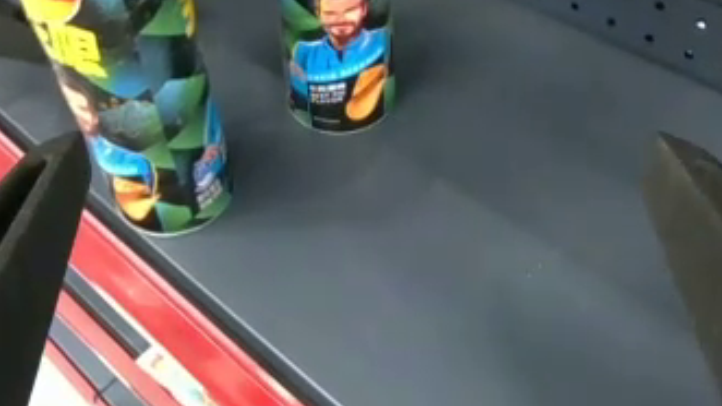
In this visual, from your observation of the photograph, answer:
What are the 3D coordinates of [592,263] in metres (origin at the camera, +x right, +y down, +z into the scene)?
(0.109, 0.029, 0.354)

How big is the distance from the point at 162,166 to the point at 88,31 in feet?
0.27

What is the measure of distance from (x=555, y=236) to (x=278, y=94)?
18.1cm

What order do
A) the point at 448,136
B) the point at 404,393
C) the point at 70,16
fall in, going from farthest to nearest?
1. the point at 448,136
2. the point at 404,393
3. the point at 70,16

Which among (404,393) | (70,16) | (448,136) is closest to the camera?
(70,16)

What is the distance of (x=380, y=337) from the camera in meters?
0.33

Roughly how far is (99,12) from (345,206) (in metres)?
0.17

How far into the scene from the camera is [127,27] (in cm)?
25.5

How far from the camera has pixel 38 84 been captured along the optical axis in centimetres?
44.7

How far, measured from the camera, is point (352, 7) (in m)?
0.33

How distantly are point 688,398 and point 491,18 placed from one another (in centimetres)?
25.6

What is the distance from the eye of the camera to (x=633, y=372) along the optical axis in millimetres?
321

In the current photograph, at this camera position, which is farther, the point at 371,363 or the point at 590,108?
the point at 590,108

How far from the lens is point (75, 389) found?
47.90 inches

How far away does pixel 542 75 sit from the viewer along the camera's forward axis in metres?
0.43

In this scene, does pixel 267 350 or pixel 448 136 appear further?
pixel 448 136

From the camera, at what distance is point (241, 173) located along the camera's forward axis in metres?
0.40

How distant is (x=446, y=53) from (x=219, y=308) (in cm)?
21.3

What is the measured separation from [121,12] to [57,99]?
217 millimetres

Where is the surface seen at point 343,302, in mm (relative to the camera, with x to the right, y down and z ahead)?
(-9, 47, 343)

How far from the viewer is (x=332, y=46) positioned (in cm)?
35.1

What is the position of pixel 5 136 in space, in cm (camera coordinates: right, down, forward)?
(-21.8, -4.0, 42.3)

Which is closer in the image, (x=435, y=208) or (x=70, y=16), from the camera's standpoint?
(x=70, y=16)
